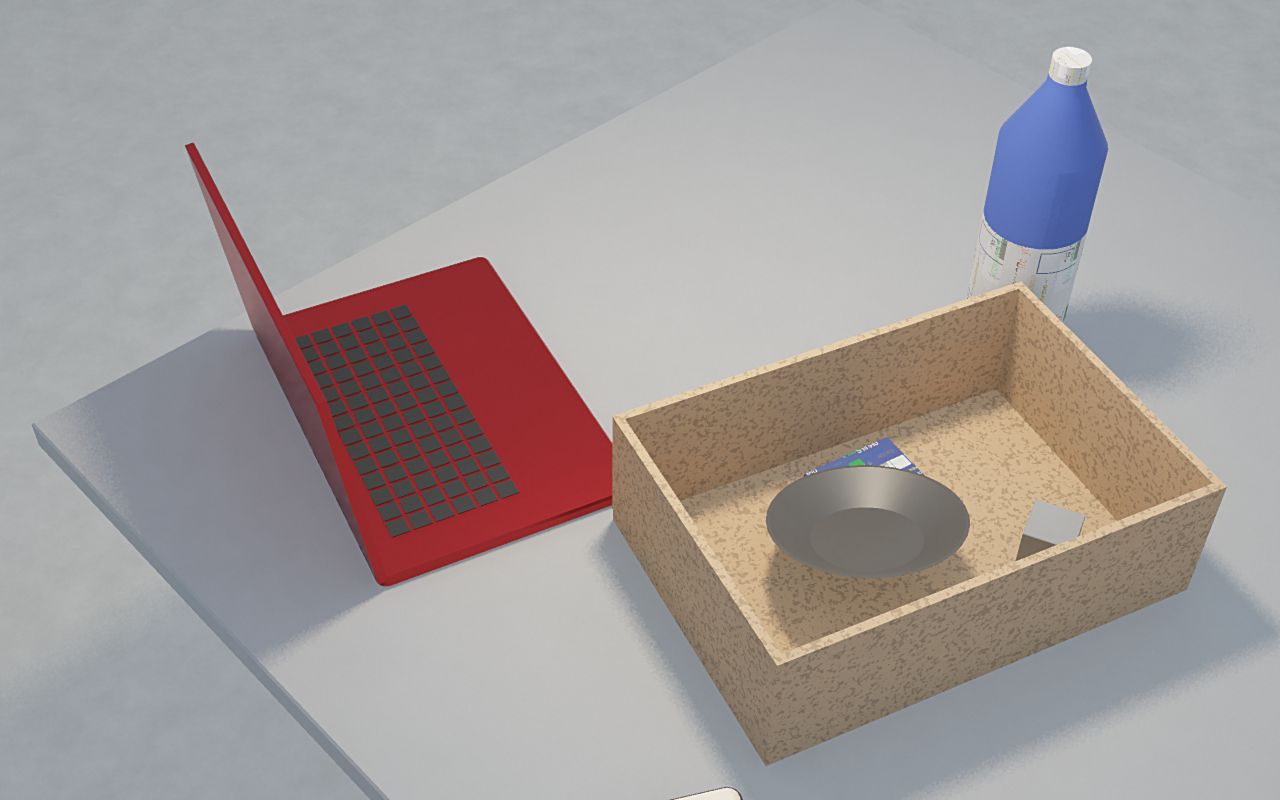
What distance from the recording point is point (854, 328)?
148.6 centimetres

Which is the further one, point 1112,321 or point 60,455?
point 1112,321

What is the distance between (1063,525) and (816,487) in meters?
0.195

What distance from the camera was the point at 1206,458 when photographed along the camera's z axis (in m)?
1.370

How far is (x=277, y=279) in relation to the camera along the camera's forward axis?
2.573 metres

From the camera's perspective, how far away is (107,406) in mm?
1403

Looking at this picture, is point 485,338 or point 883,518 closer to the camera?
point 883,518

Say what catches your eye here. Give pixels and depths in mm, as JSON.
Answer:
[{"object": "plate", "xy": [867, 521], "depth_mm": 1260}, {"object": "bottle", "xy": [1042, 188], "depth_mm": 1284}]

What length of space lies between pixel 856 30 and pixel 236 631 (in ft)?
3.412

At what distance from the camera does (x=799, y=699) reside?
3.627 ft

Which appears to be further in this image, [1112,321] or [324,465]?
[1112,321]

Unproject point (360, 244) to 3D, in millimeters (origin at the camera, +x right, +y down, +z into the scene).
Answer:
(-461, -256, 2639)

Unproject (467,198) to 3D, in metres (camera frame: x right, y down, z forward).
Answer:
(-0.175, -0.204, 1.623)

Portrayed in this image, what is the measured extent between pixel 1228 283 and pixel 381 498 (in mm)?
832

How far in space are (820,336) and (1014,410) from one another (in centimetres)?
19.0

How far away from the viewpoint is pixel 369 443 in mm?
1356

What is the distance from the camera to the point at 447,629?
4.041 feet

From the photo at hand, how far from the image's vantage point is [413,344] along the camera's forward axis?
1.447m
